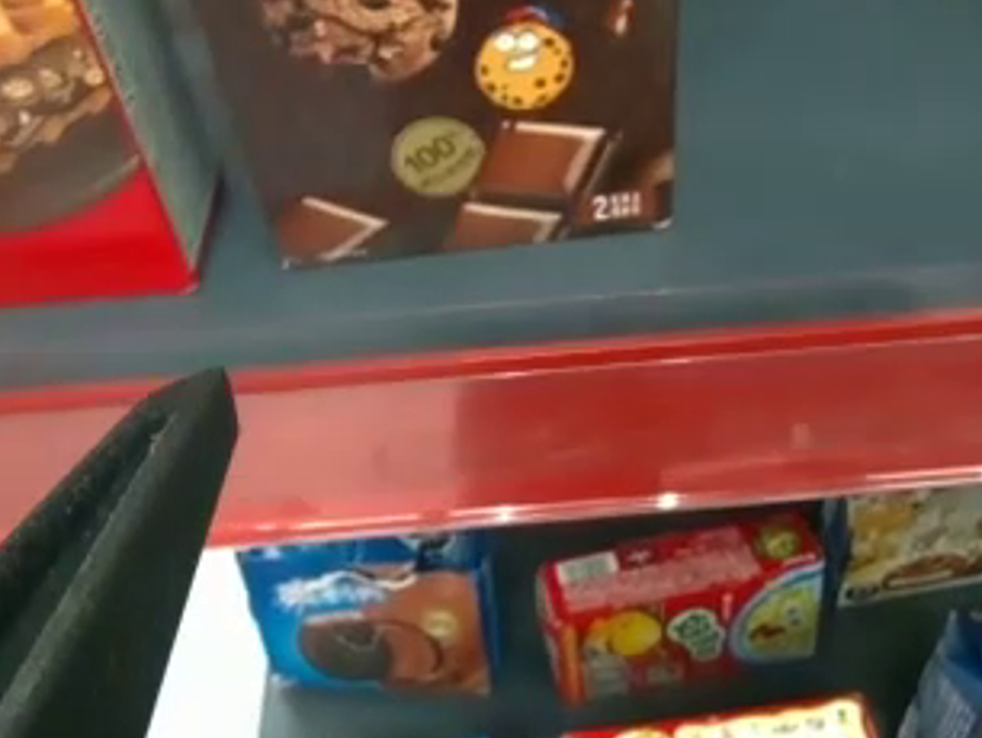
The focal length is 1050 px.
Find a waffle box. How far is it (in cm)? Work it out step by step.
Location: (441, 17)
Edge pixels: (219, 75), (672, 75)
Span in the image = 672 - 219 = 453 px
Physical span ≈ 8.6 cm
Depth = focal length · physical span / span in the image = 1050 · 8.6 / 453 = 19.9 cm
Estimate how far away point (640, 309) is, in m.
0.22
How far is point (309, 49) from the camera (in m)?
0.19
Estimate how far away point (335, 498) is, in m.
0.23
